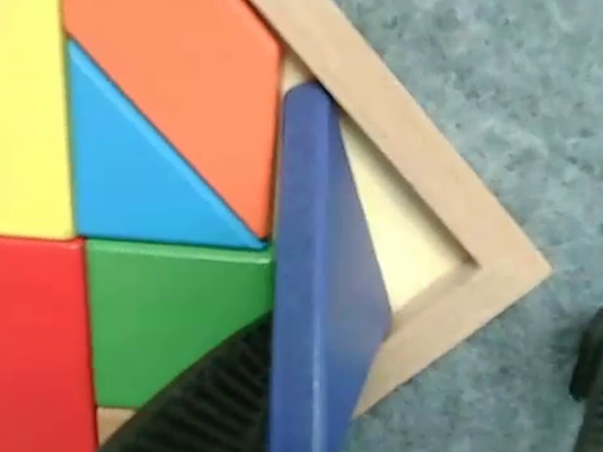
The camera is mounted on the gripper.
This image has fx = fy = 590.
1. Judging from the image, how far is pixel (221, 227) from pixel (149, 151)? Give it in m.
They're about 0.02 metres apart.
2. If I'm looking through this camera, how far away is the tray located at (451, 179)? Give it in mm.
Looks like 101 millimetres.
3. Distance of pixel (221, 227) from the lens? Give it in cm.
Depth: 11 centimetres.
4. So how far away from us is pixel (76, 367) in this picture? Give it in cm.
Estimated at 12 centimetres.
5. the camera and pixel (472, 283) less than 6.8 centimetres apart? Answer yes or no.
No
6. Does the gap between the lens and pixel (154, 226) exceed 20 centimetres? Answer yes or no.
No
